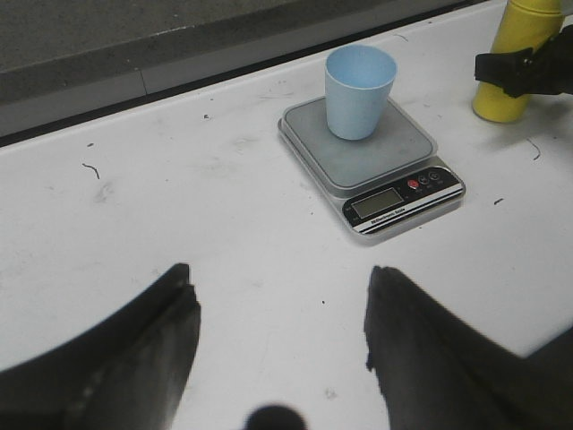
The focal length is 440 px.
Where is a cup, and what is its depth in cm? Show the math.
Pixel: (359, 71)
Edge pixels: (337, 135), (368, 46)
Apparent span = sqrt((368 - 337)^2 + (135 - 46)^2) = 94 px
Physical span ≈ 10.1 cm
Depth = focal length * physical span / apparent span = 440 * 10.1 / 94 = 47.3 cm
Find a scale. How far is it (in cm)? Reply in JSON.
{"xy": [387, 183], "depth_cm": 48.1}
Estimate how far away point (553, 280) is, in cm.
43.4
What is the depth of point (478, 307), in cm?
41.5
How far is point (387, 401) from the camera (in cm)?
10.5
